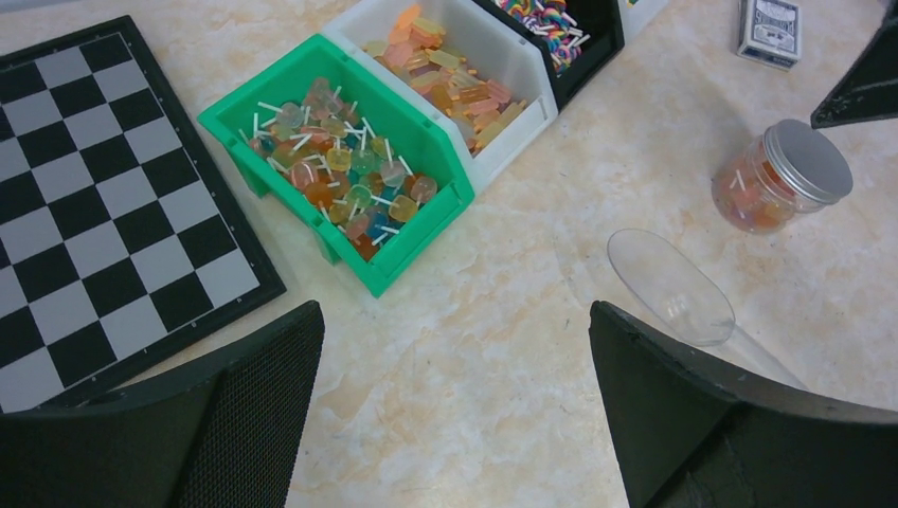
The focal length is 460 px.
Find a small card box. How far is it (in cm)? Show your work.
Position in the image: (768, 30)
Edge pixels: (738, 34), (801, 34)
Size in pixels = 801 - 738 = 63 px
Real size ~ 7.3 cm
Distance = focal length * real size / size in pixels = 460 * 7.3 / 63 = 53.3 cm
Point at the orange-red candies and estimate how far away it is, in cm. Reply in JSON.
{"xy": [747, 201], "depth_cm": 41.5}
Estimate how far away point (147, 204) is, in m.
0.363
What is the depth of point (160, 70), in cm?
40.9
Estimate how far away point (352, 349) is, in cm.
36.2
